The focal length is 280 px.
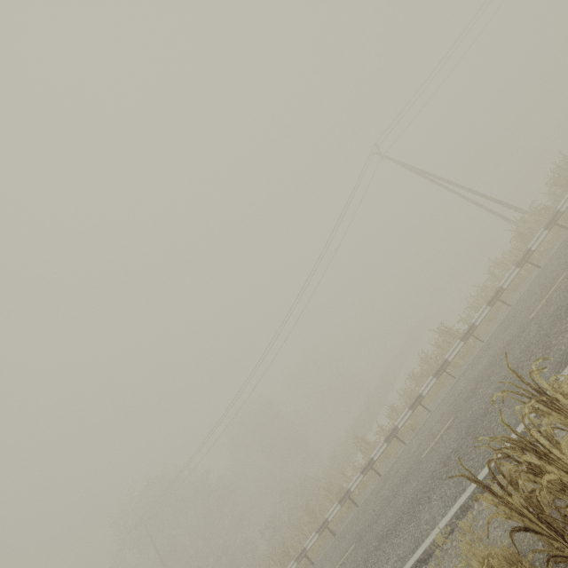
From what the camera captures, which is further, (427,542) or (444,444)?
(444,444)

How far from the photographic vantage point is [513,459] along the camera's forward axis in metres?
3.54

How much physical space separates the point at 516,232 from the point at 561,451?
46.9 feet

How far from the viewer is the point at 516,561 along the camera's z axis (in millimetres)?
4004

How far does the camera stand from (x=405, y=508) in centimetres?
844

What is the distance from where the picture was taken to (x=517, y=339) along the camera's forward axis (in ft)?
29.3

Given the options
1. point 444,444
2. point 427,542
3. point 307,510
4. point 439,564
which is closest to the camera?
point 439,564

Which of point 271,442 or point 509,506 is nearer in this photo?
point 509,506

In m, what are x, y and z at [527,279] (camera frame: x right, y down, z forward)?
(11.57, -0.23, 13.49)

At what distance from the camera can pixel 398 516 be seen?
8.44m

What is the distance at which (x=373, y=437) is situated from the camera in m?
28.6

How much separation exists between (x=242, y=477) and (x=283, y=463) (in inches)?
422

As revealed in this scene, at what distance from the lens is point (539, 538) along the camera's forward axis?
394 centimetres

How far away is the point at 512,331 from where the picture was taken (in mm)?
9828

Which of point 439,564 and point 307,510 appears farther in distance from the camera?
point 307,510

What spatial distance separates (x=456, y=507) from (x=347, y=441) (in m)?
25.9

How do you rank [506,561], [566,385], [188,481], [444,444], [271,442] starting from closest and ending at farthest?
[566,385], [506,561], [444,444], [188,481], [271,442]

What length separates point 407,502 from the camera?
8.50 m

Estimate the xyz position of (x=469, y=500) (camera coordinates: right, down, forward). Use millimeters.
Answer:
(4016, 4690, 6164)

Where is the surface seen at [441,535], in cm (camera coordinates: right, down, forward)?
(340, 543, 613)
